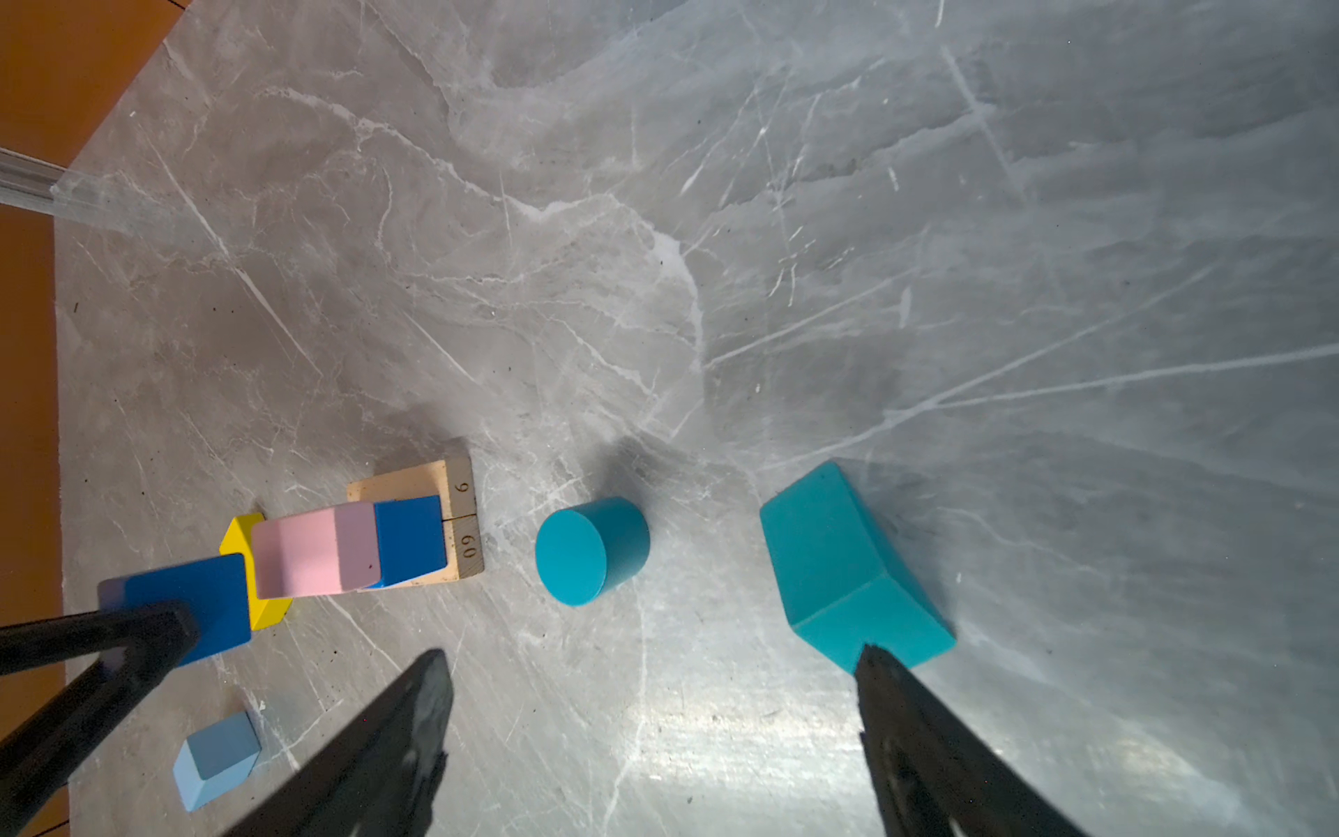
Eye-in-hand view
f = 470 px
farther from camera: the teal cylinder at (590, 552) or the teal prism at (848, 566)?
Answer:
The teal cylinder
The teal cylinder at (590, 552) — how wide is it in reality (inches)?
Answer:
1.1 inches
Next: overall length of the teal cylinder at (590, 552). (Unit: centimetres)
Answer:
4.1 centimetres
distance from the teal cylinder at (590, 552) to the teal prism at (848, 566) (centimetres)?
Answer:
7.8 centimetres
